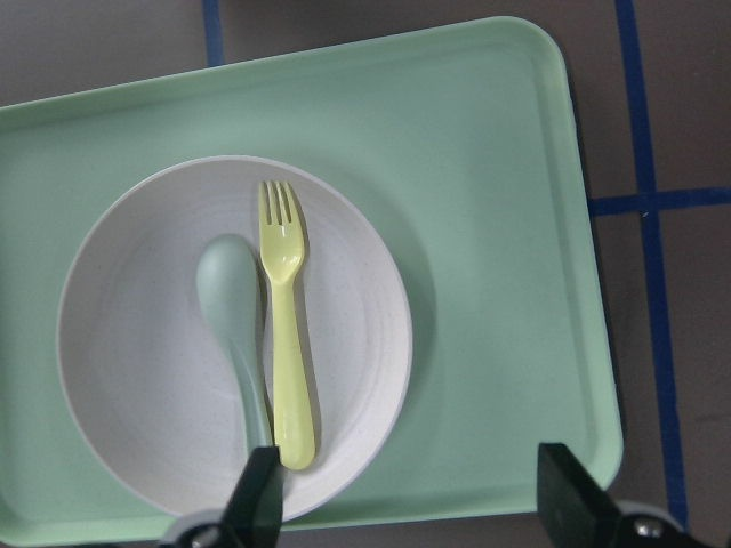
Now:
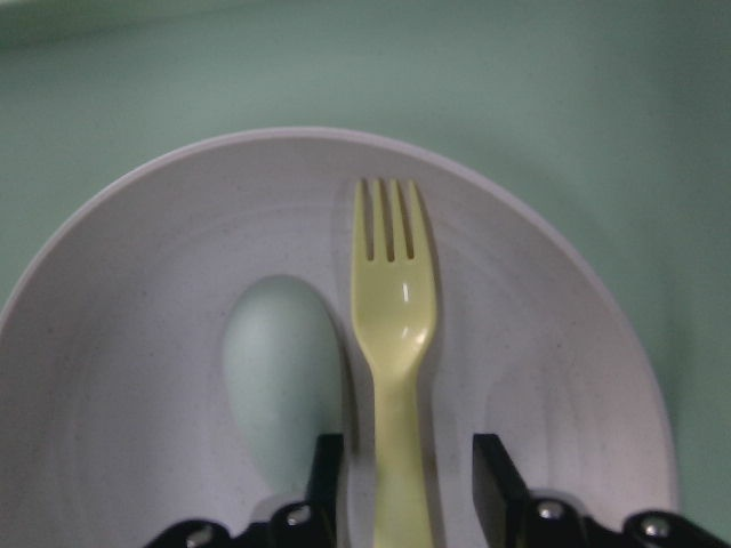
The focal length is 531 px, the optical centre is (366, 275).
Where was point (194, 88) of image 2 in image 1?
[181, 137]
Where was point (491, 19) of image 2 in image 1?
[334, 101]
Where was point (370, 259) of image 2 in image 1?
[269, 223]
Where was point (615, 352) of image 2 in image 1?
[383, 261]
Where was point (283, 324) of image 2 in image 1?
[226, 259]
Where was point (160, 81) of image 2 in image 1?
[163, 133]
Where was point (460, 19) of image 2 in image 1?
[319, 101]
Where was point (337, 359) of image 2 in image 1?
[255, 277]
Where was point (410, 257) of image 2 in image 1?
[289, 222]
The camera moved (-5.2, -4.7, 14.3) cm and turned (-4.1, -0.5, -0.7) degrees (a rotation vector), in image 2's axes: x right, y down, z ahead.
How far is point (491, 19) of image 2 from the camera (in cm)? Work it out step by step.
Match in image 1: (334, 101)
Lens distortion: small
With the camera's turn undone = (334, 101) rotated by (4.1, 0.5, 0.7) degrees = (340, 58)
Parallax in x = 340 - 491 = -151 px
Pixels from centre = 340 - 366 = -26 px
Depth = (focal length * move right - pixels from centre * move ahead) / parallax = (531 * (-5.2) - (-26) * 14.3) / (-151) = (-2761.2 - (-371.8)) / (-151) = -2389.4 / (-151) = 15.8 cm
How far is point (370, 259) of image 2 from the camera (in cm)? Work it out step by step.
Match in image 1: (269, 223)
Lens distortion: small
With the camera's turn undone = (269, 223) rotated by (4.1, 0.5, 0.7) degrees = (274, 183)
Parallax in x = 274 - 370 = -96 px
Pixels from centre = 274 - 366 = -92 px
Depth = (focal length * move right - pixels from centre * move ahead) / parallax = (531 * (-5.2) - (-92) * 14.3) / (-96) = (-2761.2 - (-1315.6)) / (-96) = -1445.6 / (-96) = 15.1 cm
